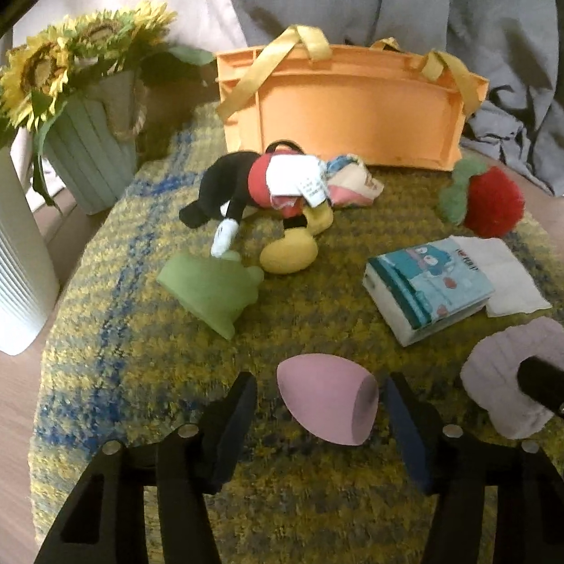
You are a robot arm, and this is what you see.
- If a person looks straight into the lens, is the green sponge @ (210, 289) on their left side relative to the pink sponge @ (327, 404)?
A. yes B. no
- B
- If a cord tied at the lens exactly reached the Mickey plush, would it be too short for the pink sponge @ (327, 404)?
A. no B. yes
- A
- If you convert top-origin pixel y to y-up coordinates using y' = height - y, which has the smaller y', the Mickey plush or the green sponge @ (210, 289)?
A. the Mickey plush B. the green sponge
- B
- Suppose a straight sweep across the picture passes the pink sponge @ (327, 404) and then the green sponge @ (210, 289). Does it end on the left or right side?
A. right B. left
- B
